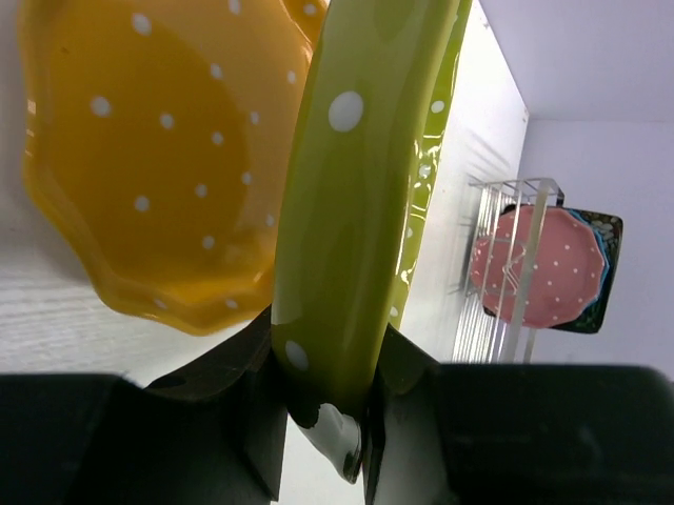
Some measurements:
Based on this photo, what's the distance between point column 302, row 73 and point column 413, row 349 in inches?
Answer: 7.9
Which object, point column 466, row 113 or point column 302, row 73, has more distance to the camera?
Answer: point column 466, row 113
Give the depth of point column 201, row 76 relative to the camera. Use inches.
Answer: 7.3
